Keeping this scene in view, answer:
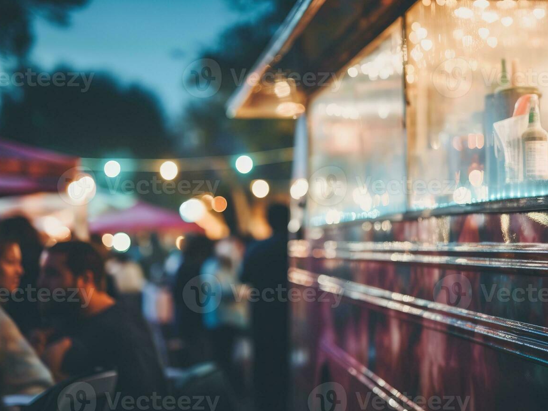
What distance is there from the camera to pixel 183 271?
9.25m

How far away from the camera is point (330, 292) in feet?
17.2

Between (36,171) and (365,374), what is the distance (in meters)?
4.64

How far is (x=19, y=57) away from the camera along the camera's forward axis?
1038 cm

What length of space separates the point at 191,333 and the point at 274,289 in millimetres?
2529

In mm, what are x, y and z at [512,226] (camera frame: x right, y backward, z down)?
(901, -2294, 79)

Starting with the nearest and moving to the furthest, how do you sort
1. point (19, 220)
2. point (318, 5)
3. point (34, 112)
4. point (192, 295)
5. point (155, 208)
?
point (318, 5) < point (19, 220) < point (192, 295) < point (155, 208) < point (34, 112)

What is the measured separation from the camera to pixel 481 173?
2.75 metres

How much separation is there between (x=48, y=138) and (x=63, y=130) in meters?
0.90

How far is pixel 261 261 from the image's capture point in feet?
24.1

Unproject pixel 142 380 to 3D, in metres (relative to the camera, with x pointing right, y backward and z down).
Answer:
(-0.80, -3.82, 1.07)

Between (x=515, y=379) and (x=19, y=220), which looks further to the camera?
(x=19, y=220)

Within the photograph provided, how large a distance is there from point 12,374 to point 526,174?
3114mm

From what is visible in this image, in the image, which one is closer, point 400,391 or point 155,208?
point 400,391

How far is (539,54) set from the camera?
8.09 feet

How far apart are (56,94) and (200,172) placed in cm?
790

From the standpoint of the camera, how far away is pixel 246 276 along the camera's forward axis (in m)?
7.38

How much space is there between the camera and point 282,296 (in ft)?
24.5

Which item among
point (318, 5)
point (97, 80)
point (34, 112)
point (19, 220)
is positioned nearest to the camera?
point (318, 5)

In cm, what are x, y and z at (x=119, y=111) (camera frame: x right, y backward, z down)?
(-901, -3657, -548)

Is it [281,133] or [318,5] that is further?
[281,133]

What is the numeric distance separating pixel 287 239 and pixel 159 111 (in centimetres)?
3181

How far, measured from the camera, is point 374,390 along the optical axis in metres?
3.91
